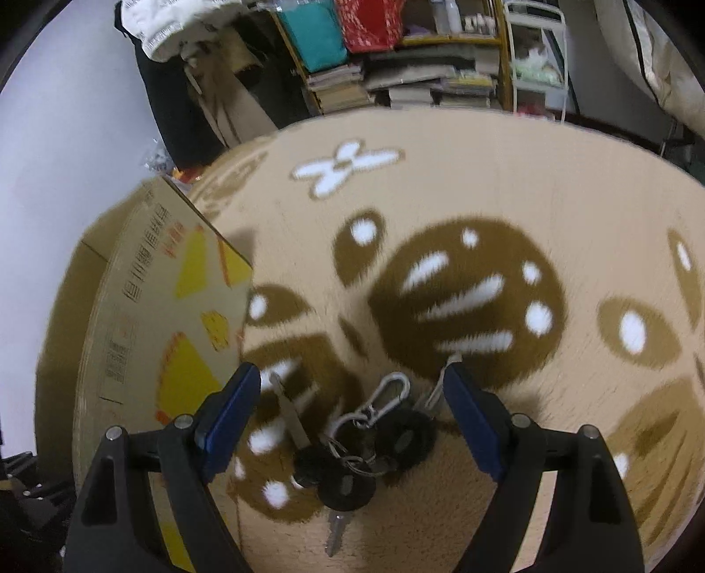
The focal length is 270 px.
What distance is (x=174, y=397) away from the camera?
10.8 centimetres

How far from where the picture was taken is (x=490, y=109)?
0.707 meters

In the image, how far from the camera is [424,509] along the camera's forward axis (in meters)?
0.102

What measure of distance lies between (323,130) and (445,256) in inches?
10.14

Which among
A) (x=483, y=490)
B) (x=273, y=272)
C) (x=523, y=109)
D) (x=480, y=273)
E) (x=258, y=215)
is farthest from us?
(x=523, y=109)

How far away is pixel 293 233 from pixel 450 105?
35.35 inches

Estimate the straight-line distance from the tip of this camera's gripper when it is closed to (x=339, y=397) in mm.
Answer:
28

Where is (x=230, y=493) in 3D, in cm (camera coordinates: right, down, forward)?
(-7.8, 12.8, 12.5)

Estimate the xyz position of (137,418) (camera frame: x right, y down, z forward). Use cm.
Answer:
(-9.5, 5.6, 8.2)

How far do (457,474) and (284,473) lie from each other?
97 mm

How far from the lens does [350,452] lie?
0.127m

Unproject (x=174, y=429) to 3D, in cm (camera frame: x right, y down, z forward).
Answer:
(-5.4, 4.2, 6.2)

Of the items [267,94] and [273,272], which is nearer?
[273,272]

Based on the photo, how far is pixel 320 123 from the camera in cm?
33.0

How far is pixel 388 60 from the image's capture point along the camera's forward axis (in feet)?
2.189

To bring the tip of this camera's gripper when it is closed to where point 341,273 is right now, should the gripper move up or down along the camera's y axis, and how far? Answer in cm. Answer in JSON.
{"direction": "up", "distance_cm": 4.9}

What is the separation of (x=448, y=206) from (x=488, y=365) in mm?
113

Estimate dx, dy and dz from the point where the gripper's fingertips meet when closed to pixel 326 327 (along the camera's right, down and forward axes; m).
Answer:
(-0.017, -0.015, 0.036)

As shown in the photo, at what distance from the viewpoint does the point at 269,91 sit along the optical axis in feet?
2.532

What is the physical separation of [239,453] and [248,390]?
0.086 m

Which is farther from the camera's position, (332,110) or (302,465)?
(332,110)

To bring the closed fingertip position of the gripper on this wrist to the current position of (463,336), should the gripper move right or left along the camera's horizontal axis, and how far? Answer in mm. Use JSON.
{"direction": "right", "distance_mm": 60}

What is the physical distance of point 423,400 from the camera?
0.131 meters

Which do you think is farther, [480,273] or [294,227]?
[294,227]

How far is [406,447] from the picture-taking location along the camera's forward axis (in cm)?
11.4

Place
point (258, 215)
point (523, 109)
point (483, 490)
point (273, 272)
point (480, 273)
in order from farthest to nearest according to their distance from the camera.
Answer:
1. point (523, 109)
2. point (258, 215)
3. point (273, 272)
4. point (480, 273)
5. point (483, 490)

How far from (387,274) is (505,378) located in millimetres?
94
